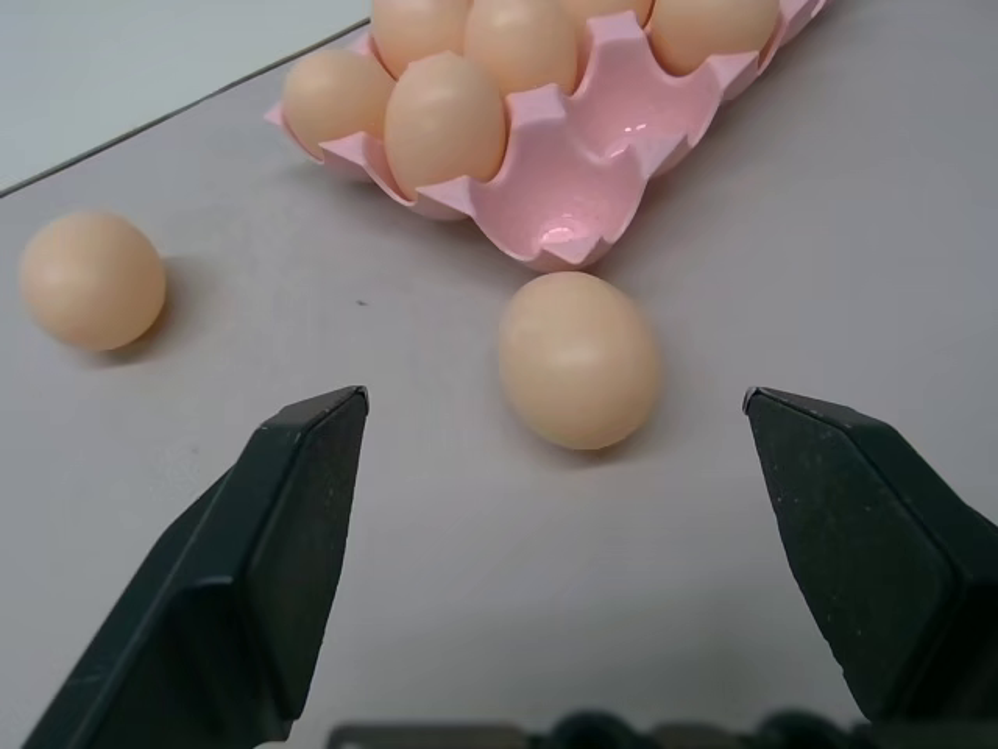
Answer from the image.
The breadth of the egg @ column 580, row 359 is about 3.8 cm.
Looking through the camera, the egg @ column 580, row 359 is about 13.6 cm away.
